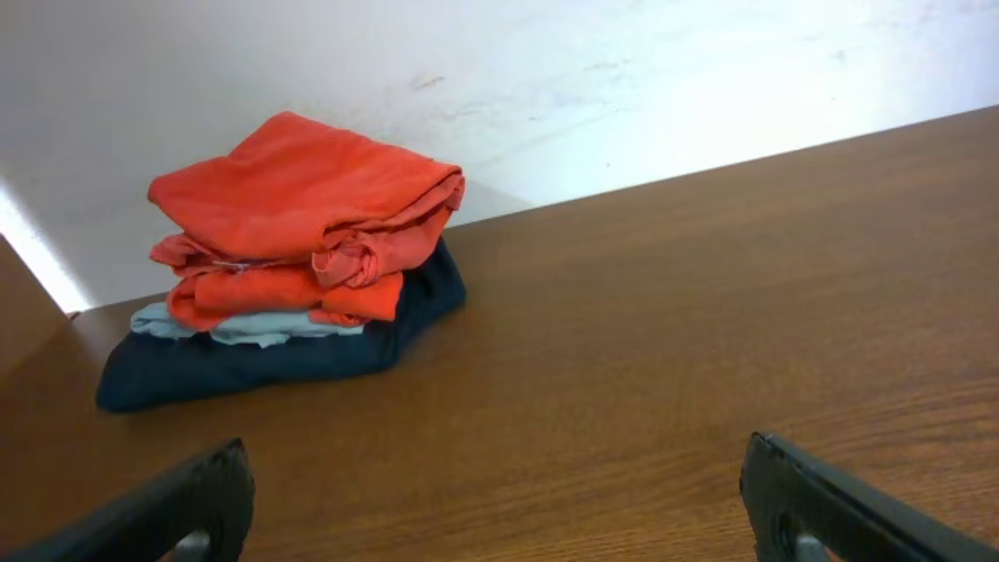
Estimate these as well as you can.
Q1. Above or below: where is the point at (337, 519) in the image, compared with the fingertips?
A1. The point at (337, 519) appears below the fingertips in the image.

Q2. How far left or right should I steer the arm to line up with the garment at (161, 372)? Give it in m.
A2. 0.279 m to the left, roughly.

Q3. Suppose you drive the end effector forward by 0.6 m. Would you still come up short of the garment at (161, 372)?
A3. no

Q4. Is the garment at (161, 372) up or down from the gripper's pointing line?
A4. Shift down.

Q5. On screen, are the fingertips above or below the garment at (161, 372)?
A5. In the 2D image, the fingertips are below the garment at (161, 372).

